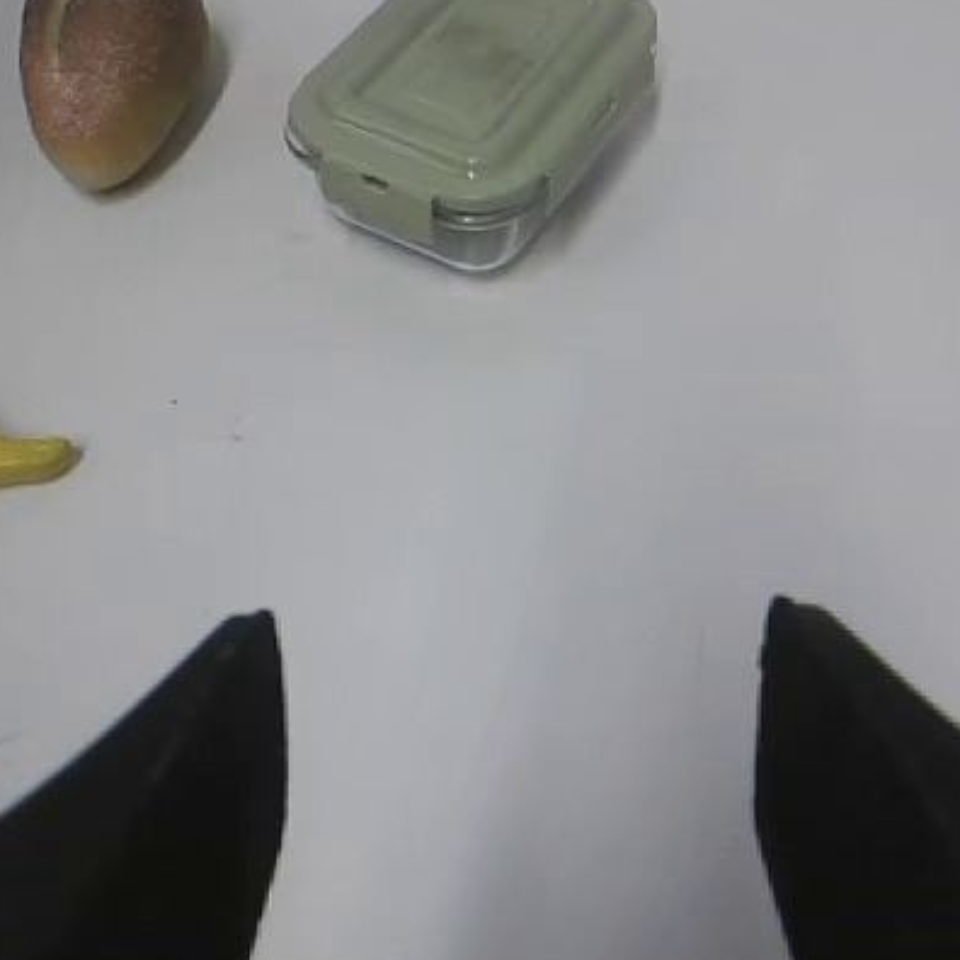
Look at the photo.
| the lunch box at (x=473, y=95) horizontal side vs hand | left |
